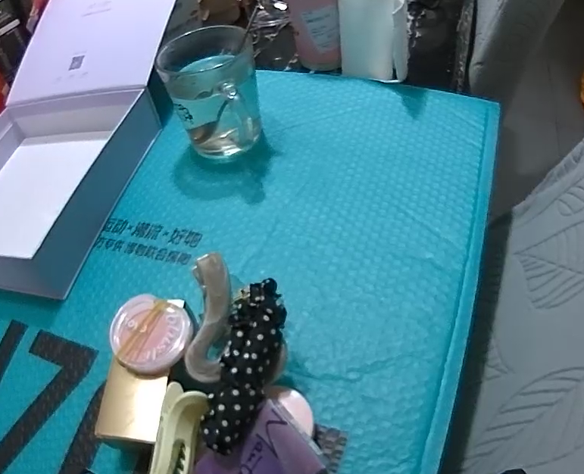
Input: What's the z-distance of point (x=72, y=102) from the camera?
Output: Somewhere near 48.1 cm.
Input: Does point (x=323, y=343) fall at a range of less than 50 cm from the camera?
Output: yes
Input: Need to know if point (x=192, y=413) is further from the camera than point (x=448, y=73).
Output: no
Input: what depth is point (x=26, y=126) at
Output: Depth: 52.3 cm.
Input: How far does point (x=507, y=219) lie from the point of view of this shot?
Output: Estimated at 49.4 cm.
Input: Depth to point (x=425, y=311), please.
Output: About 31.3 cm.
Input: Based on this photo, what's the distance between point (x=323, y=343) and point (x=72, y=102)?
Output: Looks like 39.6 cm.
